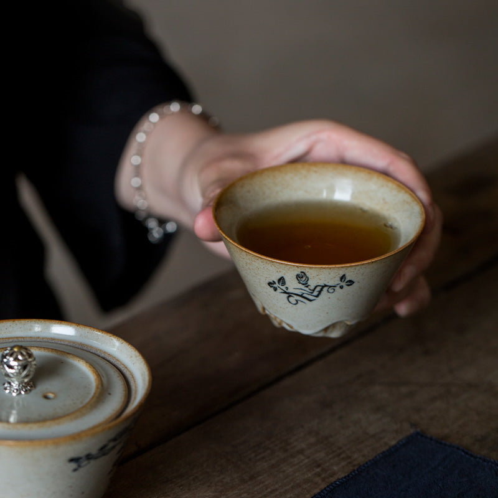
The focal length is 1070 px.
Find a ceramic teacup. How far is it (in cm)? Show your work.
Pixel: (317, 282)
Endpoints: (228, 247), (416, 238)
Size in pixels = √((416 - 228)² + (247 - 238)²) = 188 px
Real size ≈ 6.8 cm
Depth = focal length · real size / size in pixels = 1070 · 6.8 / 188 = 38.7 cm
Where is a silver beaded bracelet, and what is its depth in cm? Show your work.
Pixel: (136, 162)
Endpoints: (149, 239), (171, 101)
Size in pixels = √((171 - 149)² + (239 - 101)²) = 140 px
Real size ≈ 6.7 cm
Depth = focal length · real size / size in pixels = 1070 · 6.7 / 140 = 51.2 cm
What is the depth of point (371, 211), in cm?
41.4
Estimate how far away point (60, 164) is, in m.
0.52
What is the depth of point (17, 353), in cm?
32.1
